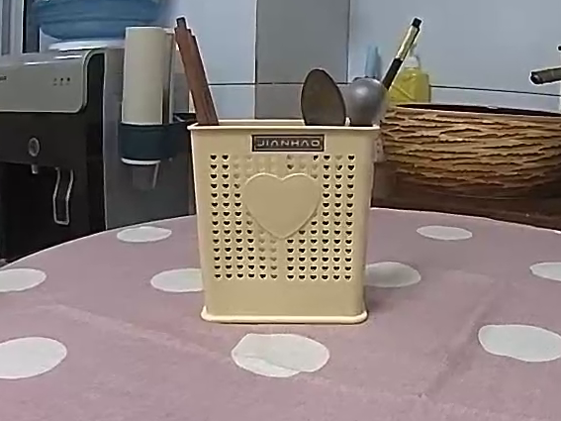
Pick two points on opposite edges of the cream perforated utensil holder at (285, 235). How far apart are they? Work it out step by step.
Real size ≈ 12.9 cm
Opposite edges: (198, 221), (366, 221)
Size in the image = 366 - 198 = 168 px
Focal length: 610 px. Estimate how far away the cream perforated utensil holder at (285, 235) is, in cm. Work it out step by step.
Distance from the camera = focal length · real size / size in the image = 610 · 12.9 / 168 = 46.8 cm
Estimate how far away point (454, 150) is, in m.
0.963
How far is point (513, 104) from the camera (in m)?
1.320
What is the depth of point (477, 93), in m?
1.343
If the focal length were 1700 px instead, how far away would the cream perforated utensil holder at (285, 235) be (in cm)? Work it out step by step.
Distance from the camera = focal length · real size / size in the image = 1700 · 12.9 / 168 = 130.5 cm
